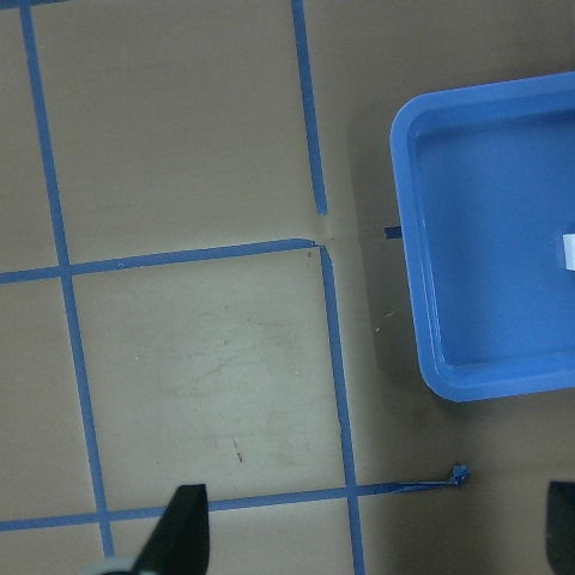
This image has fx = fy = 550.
Input: Forward gap along the tool axis between gripper tips and the shallow blue plastic tray located at (508,167)?
(a) 46 mm (b) 179 mm (c) 350 mm (d) 91 mm
Output: c
Input: What would it take, sideways and vertically, for the arm to point at the shallow blue plastic tray located at (508,167)?
(a) right: 140 mm / down: 131 mm (b) right: 140 mm / up: 131 mm (c) left: 140 mm / down: 131 mm (d) left: 140 mm / up: 131 mm
Output: b
